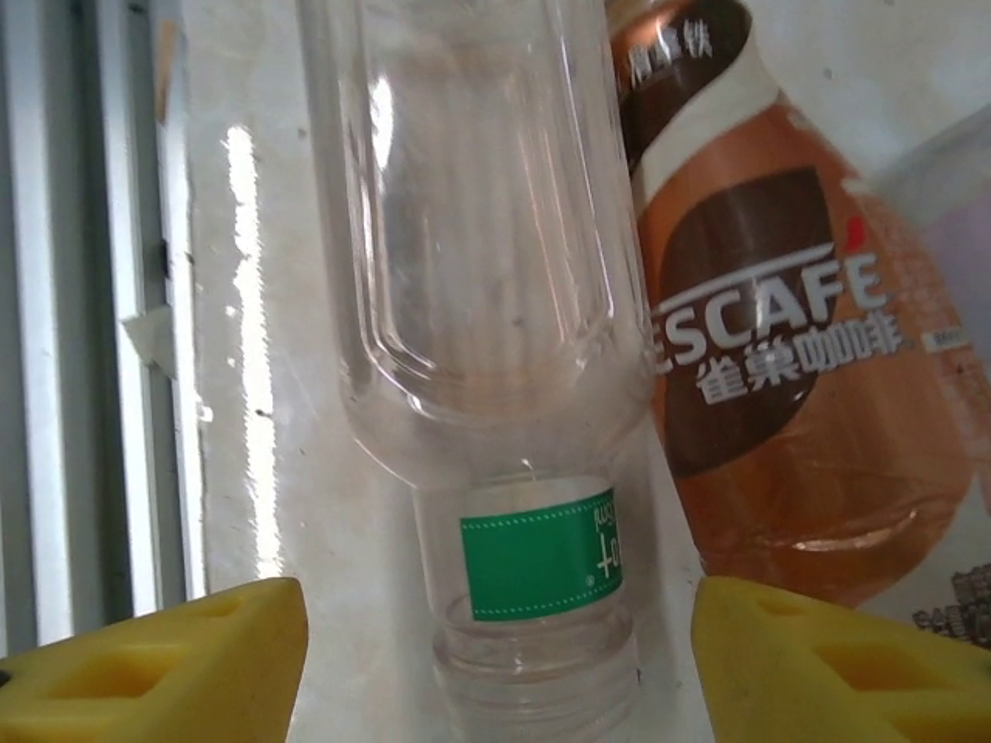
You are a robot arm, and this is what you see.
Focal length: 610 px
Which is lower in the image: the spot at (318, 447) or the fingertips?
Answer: the fingertips
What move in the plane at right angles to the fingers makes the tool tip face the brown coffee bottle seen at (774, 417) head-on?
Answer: 48 millimetres right and 20 millimetres up
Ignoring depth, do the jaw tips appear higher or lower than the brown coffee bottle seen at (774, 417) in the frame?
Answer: lower
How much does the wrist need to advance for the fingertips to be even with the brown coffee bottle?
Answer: 24 millimetres
